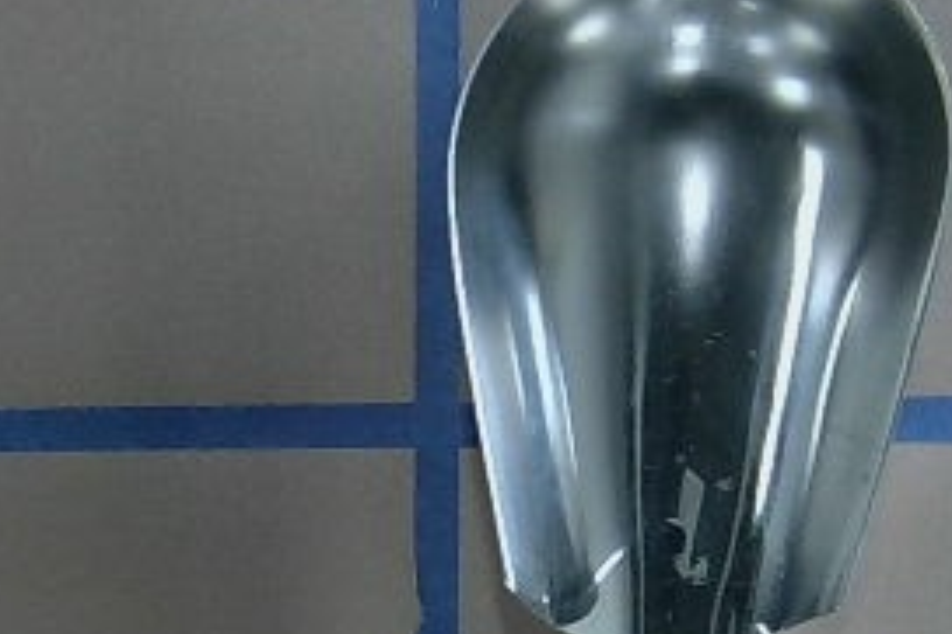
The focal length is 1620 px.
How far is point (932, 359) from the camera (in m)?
0.351
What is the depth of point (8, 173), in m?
0.372
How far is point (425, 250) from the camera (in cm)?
36.3
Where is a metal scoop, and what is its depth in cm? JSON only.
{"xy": [698, 313], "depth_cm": 32.5}
